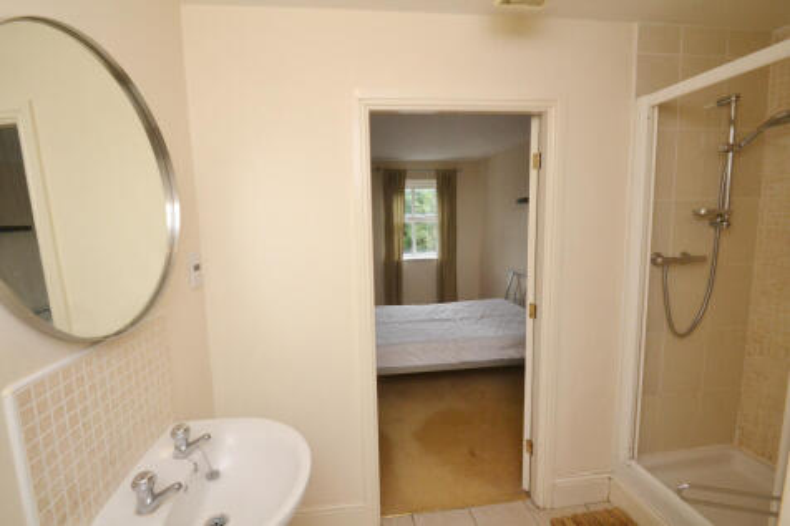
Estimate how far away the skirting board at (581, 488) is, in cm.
171.3
